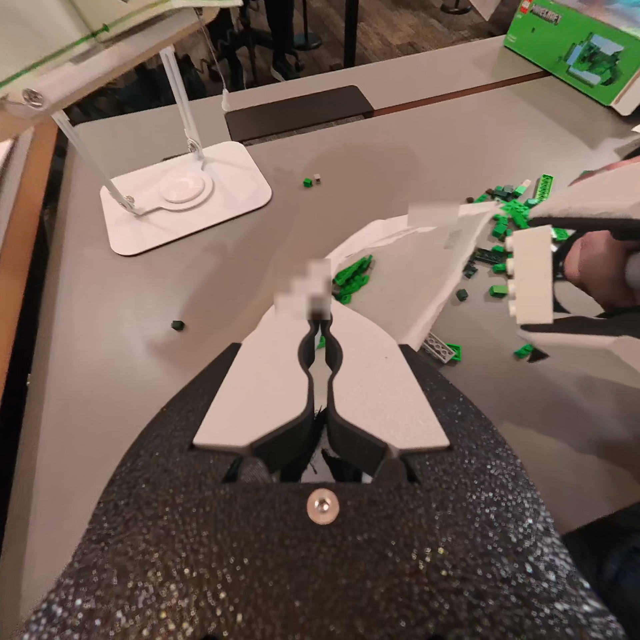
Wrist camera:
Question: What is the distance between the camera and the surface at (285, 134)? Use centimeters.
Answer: The z-distance from the camera to the surface at (285, 134) is 45.7 centimeters.

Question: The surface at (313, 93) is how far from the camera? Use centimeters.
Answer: In camera coordinates, the surface at (313, 93) has a depth of 50.5 centimeters.

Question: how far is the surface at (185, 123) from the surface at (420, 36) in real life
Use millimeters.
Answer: Measured point to point, the surface at (420, 36) and the surface at (185, 123) are 2789 millimeters apart.

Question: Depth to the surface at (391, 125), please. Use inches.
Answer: The range from the camera to the surface at (391, 125) is 17.8 inches.

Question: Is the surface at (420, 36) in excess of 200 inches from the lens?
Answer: No.

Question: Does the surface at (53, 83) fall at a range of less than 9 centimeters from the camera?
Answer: No.

